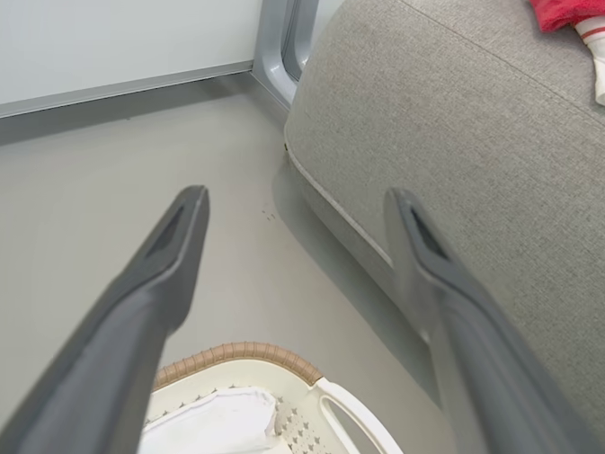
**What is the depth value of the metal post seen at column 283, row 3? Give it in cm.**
63.3 cm.

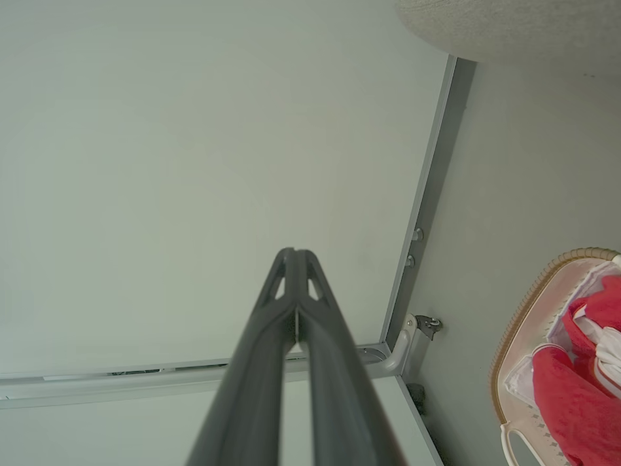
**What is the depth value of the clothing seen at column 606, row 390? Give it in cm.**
34.2 cm.

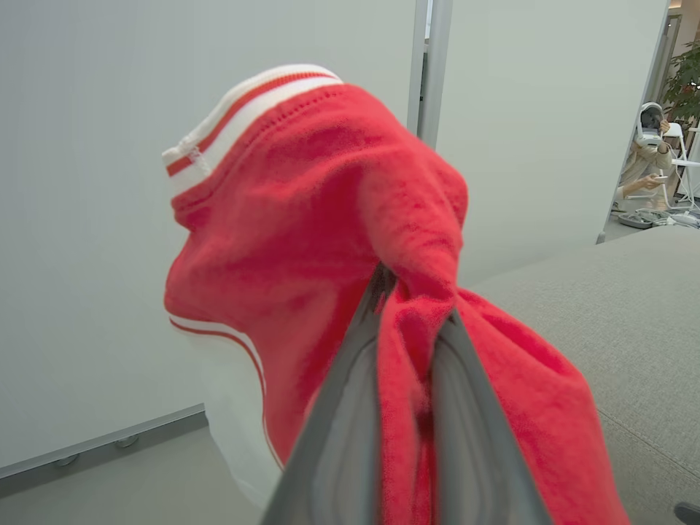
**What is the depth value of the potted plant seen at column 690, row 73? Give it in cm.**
253.8 cm.

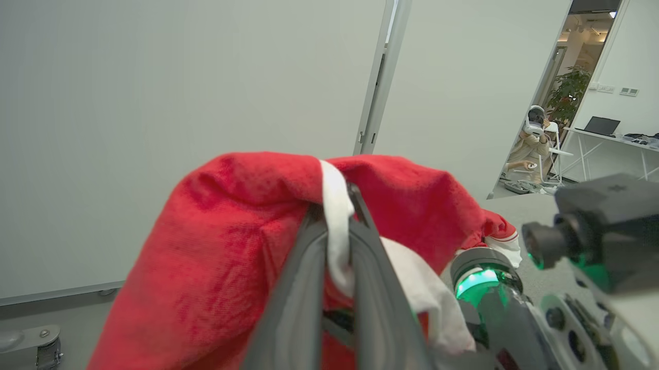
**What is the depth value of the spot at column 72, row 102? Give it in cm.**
42.6 cm.

